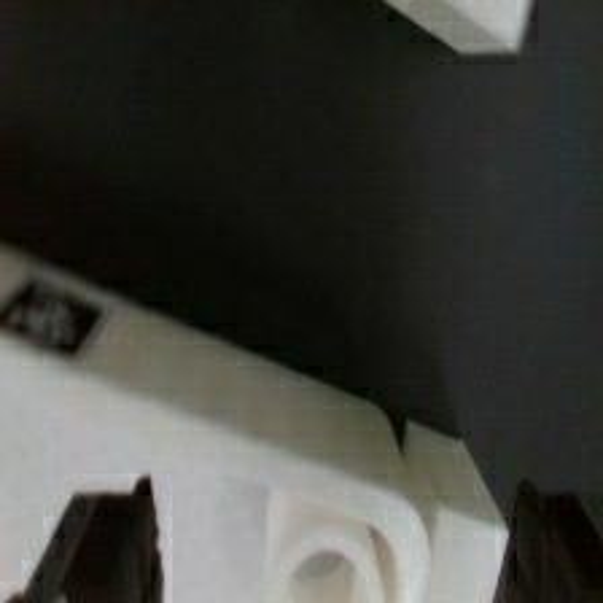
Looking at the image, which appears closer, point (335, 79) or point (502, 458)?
point (335, 79)

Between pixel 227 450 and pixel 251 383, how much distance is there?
0.061ft

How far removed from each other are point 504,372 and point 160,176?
0.117 meters

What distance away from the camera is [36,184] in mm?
122

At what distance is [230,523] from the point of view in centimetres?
14.2

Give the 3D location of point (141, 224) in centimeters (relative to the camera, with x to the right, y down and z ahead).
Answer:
(-4.9, -1.2, 12.6)

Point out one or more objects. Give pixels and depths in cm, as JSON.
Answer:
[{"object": "tabletop", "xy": [284, 216], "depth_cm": 13.0}]

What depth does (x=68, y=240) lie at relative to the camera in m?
0.125

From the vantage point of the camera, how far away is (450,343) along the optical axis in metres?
0.141

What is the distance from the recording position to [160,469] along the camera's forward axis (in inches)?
5.40

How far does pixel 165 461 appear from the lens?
13.7 centimetres

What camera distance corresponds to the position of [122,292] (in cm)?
12.9

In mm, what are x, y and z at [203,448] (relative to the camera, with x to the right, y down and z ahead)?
(-26, 22, 108)

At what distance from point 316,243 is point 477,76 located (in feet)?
0.183

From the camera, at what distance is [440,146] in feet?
0.428

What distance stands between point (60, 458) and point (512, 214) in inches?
5.88

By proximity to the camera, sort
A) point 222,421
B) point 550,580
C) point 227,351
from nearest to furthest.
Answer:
1. point 550,580
2. point 222,421
3. point 227,351
